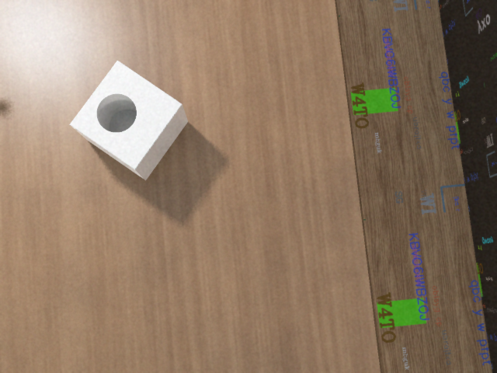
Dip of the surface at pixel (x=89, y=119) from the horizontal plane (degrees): 0
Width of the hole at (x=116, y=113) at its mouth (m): 0.031
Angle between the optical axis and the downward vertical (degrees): 8
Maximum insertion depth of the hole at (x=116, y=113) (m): 0.047
